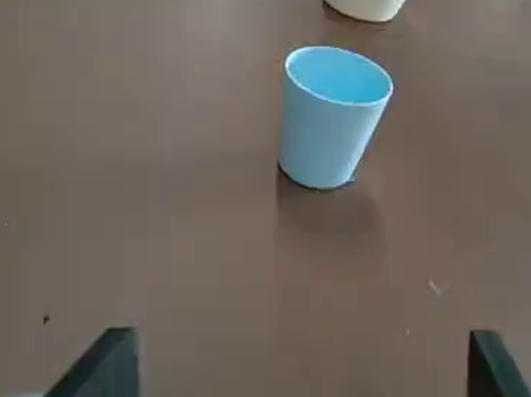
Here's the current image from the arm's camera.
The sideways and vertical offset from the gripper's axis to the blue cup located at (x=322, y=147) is 0.5 cm to the left and 2.6 cm up.
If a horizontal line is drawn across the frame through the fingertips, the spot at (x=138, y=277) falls above it.
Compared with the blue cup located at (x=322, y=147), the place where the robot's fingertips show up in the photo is lower.
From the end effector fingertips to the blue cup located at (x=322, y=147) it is 23.7 cm.
